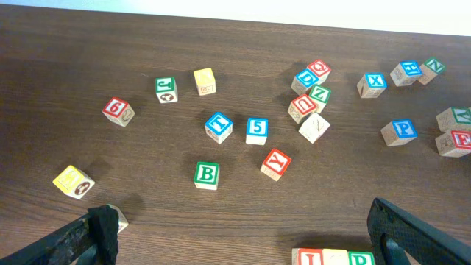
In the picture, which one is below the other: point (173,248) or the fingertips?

Point (173,248).

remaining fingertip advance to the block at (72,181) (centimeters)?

18.4 cm.

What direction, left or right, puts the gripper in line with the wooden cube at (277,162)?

Right.

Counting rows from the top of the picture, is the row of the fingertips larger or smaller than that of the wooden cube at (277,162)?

Larger.

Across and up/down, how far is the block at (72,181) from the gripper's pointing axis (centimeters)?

Left: 21.7 cm, down: 12.5 cm.

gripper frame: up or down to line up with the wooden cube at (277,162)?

Down.

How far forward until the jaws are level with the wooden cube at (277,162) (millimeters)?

211 mm.

